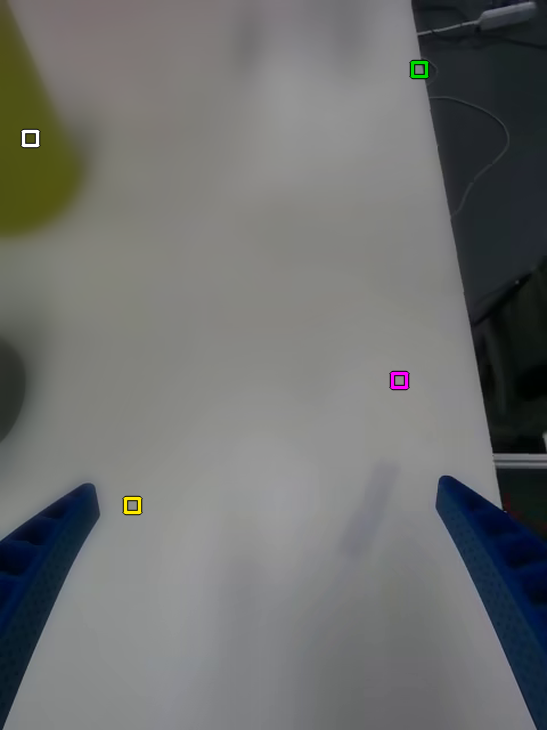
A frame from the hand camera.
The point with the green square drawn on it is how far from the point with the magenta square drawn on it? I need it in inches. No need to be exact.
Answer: 17 inches.
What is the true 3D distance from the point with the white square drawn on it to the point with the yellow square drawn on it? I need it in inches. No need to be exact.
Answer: 14 inches.
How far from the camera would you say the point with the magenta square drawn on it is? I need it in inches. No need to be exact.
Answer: 16 inches.
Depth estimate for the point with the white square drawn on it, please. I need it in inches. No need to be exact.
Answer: 17 inches.
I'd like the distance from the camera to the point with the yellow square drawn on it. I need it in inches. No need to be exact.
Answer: 15 inches.
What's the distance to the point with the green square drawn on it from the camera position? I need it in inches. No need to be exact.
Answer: 22 inches.
